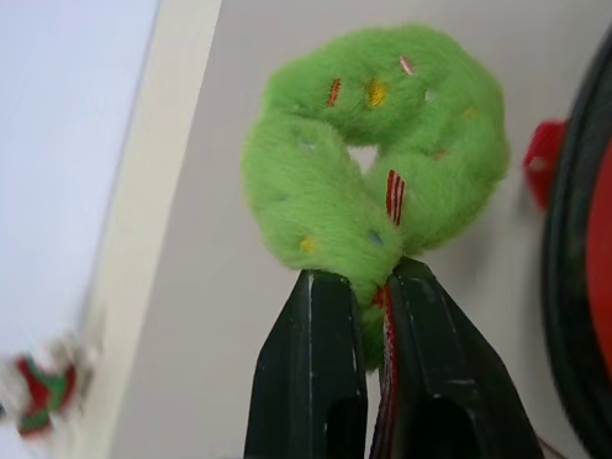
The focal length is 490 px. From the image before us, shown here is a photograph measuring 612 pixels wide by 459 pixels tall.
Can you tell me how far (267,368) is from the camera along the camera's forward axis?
2.71 inches

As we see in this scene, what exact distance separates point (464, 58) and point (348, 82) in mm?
29

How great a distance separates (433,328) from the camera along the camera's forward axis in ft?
0.233

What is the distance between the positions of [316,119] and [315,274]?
0.040 m

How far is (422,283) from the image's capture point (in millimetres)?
81

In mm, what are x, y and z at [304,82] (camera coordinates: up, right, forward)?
(33, 0, 108)

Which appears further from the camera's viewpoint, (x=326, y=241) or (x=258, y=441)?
(x=326, y=241)

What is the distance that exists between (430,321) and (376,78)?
0.060 meters

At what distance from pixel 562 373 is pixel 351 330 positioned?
0.078m

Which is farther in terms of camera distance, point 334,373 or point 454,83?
point 454,83

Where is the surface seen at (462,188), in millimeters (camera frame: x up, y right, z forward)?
(9, 34, 105)

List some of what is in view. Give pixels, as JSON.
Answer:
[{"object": "fuzzy green zipper tag", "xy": [373, 158]}]

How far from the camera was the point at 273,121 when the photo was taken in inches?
4.08

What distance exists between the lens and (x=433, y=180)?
0.105m

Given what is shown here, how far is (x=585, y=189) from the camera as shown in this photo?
0.121 m

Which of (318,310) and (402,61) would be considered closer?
(318,310)

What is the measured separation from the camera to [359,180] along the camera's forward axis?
0.098 meters

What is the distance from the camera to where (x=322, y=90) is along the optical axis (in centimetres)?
10.7
